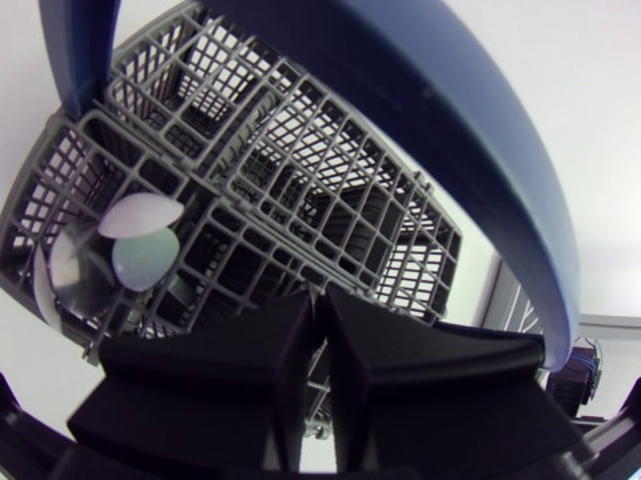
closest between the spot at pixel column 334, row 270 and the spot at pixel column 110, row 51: the spot at pixel column 110, row 51
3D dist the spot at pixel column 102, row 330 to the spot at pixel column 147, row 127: 71 millimetres
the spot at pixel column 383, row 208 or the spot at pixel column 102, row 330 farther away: the spot at pixel column 383, row 208
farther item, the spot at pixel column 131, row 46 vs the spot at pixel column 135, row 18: the spot at pixel column 135, row 18
